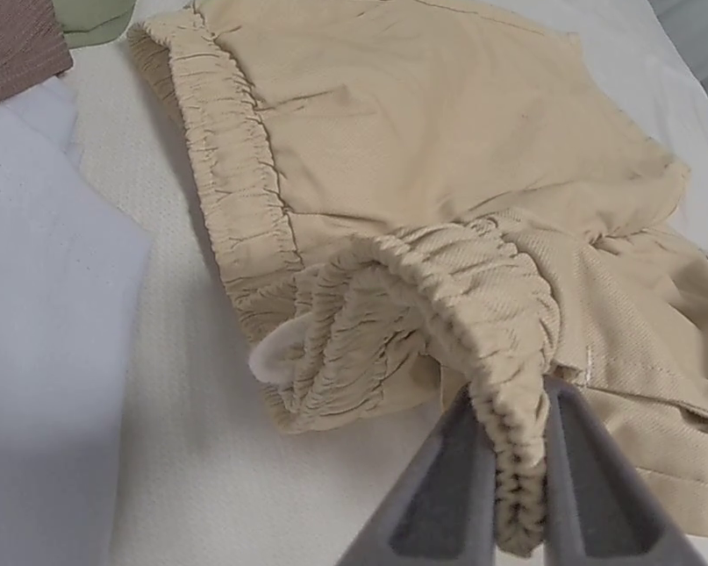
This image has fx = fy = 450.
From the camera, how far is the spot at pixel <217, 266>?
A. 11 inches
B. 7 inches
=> B
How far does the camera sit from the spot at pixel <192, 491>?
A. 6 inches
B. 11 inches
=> A
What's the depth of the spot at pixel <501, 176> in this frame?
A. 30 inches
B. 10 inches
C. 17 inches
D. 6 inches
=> B
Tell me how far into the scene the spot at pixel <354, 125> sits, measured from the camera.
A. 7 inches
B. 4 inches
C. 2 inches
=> A
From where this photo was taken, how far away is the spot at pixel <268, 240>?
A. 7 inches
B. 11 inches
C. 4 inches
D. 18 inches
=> A
